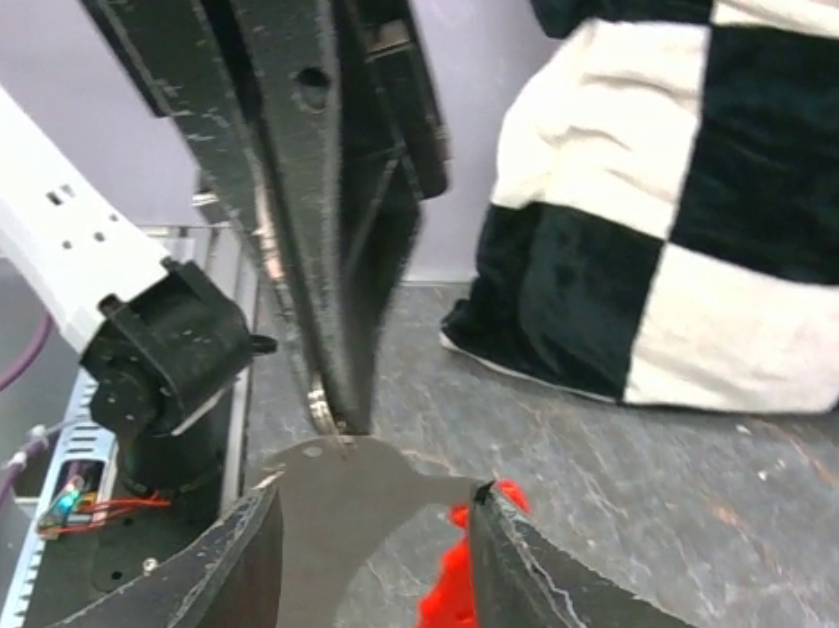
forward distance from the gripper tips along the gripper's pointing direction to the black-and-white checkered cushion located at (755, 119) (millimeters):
360
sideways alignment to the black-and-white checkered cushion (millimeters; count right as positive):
231
